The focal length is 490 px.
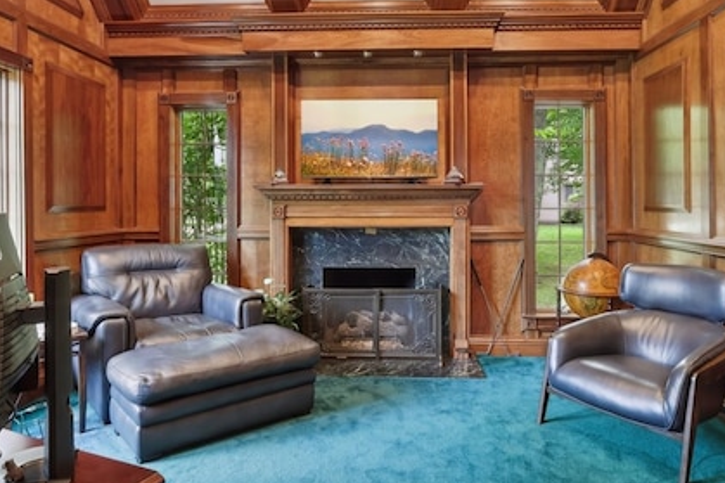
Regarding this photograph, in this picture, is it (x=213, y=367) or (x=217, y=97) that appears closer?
(x=213, y=367)

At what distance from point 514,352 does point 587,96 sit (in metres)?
2.41

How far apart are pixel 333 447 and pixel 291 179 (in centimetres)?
239

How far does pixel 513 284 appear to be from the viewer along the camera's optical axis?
444 centimetres

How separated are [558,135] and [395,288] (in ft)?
6.77

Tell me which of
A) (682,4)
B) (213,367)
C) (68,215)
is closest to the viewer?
(213,367)

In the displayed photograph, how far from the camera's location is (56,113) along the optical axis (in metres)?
3.78

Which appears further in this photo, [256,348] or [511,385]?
[511,385]

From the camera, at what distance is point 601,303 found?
3.69 m

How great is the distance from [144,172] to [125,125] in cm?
46

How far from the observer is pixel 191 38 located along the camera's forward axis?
4.35 m

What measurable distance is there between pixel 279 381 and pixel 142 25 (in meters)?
3.35

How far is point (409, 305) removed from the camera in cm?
420

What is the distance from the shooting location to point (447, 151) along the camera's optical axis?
434cm

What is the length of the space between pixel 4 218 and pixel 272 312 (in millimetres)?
3097

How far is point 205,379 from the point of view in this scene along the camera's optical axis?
9.05 feet

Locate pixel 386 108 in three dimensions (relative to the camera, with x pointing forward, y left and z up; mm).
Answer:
(4336, -226, 1222)

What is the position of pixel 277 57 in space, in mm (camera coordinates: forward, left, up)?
(4294, 759, 1661)

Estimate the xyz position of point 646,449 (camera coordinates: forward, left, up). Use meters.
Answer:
(2.72, -1.57, -1.14)

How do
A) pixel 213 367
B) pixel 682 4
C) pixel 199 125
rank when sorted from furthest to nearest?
pixel 199 125 > pixel 682 4 > pixel 213 367

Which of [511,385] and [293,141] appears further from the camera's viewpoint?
[293,141]

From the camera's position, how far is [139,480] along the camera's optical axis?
1.10m

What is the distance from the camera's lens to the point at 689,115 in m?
3.36
